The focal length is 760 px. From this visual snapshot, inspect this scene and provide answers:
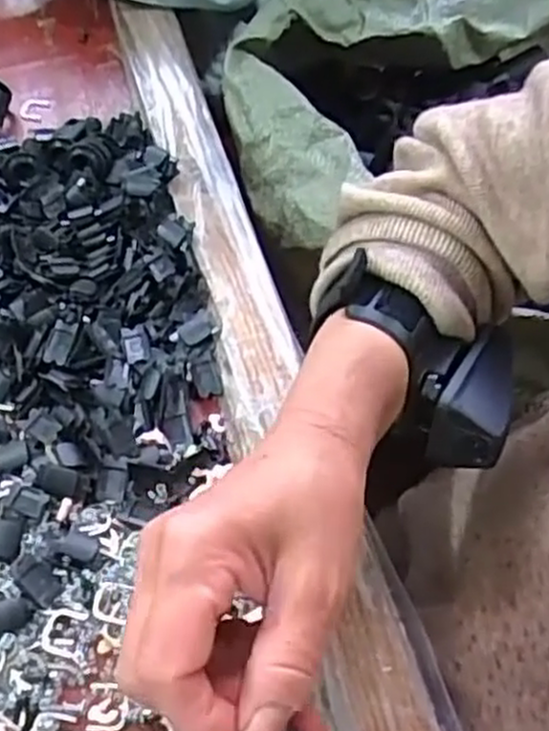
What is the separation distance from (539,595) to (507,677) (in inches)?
1.39

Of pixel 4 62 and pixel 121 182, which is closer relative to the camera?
pixel 121 182

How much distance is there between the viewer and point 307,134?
50.2 cm

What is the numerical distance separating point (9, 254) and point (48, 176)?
0.063m

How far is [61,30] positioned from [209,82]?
0.151 m

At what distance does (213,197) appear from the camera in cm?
45.7

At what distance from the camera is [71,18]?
59.1cm

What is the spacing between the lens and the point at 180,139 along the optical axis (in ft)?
1.594

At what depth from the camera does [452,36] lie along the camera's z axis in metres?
0.643

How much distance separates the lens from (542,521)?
0.330 m

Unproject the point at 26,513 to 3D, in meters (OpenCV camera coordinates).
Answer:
(-0.115, 0.069, 0.343)

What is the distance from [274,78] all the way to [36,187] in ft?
0.590

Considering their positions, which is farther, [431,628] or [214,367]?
[214,367]

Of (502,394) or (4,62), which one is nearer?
(502,394)

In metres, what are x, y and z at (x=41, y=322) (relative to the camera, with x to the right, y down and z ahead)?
(-0.123, -0.023, 0.389)

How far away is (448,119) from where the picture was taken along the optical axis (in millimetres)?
355

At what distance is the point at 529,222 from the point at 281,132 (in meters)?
0.224

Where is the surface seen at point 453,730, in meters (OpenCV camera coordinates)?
(0.070, 0.144, 0.306)

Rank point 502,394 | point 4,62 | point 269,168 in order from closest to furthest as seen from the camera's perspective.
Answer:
point 502,394 → point 269,168 → point 4,62

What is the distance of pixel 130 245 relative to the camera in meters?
0.434

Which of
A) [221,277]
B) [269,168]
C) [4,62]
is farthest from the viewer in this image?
[4,62]

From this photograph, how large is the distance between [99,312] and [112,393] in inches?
1.85

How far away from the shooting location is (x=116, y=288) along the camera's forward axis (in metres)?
0.416
